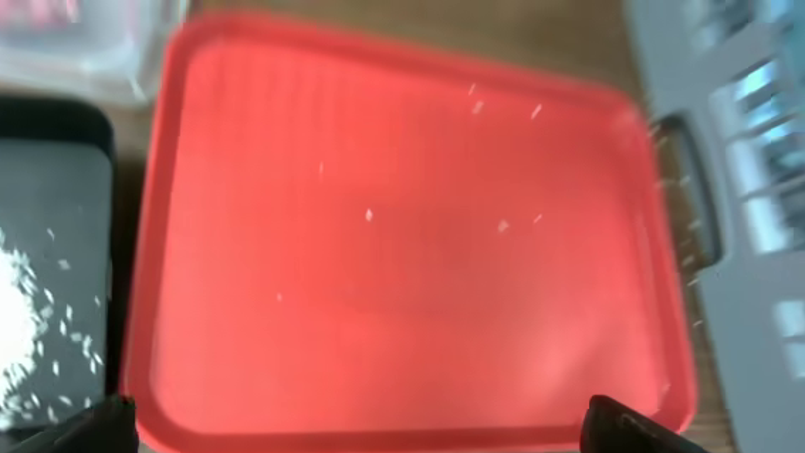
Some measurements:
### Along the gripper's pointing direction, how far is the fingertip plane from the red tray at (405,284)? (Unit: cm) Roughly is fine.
approx. 21 cm

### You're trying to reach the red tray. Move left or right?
right

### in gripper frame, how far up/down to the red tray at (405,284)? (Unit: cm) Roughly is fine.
down 9 cm

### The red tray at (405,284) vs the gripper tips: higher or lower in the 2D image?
higher

